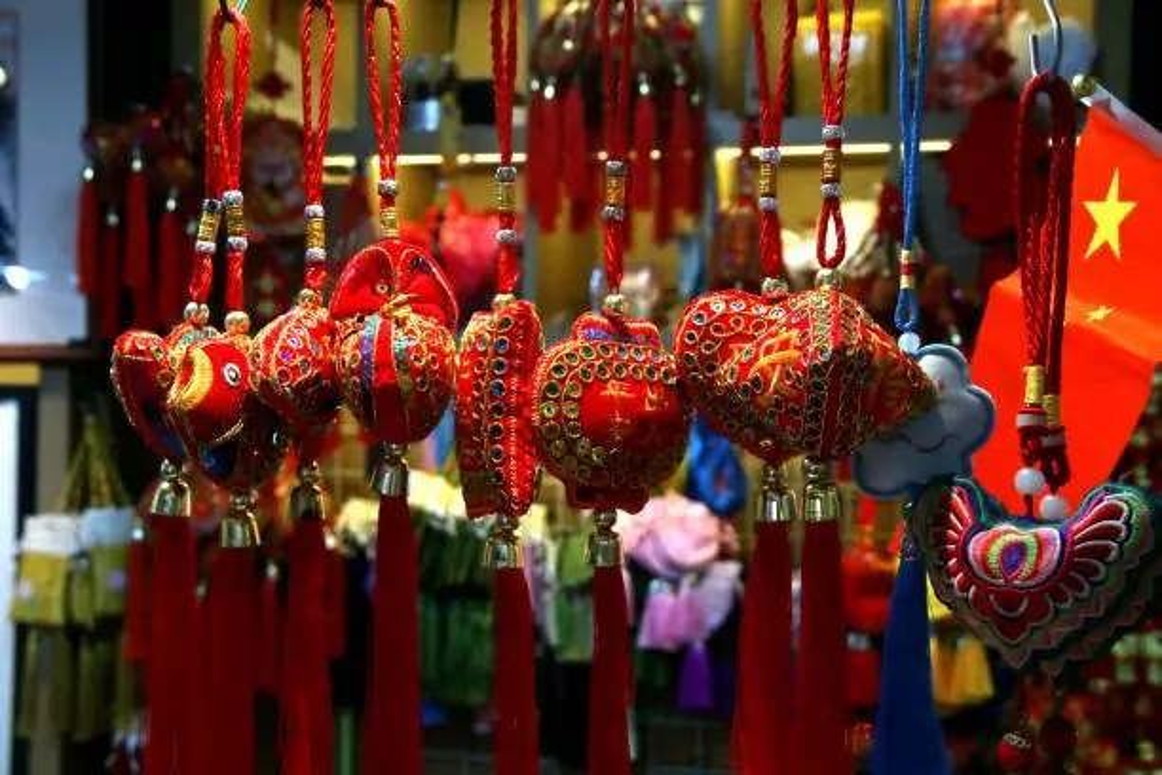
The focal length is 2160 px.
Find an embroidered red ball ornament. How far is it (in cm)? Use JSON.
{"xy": [824, 377], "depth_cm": 71.0}
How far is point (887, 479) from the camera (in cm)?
74.0
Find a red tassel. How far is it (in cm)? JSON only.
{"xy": [139, 247], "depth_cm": 159.8}
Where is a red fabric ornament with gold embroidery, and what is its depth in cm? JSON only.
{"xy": [498, 409], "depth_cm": 76.9}
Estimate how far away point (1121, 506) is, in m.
0.693
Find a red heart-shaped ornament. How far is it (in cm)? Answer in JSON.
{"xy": [1041, 570], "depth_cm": 69.8}
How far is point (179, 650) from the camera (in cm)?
83.0
